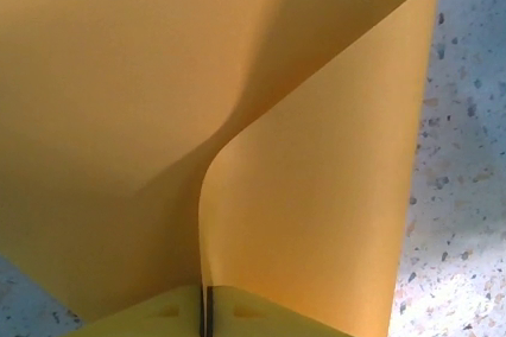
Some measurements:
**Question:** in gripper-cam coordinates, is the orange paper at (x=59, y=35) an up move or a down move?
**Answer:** up

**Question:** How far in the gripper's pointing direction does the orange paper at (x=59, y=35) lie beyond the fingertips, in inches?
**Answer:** approx. 0.4 inches

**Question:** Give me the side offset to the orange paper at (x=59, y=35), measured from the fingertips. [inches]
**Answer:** left 1.0 inches

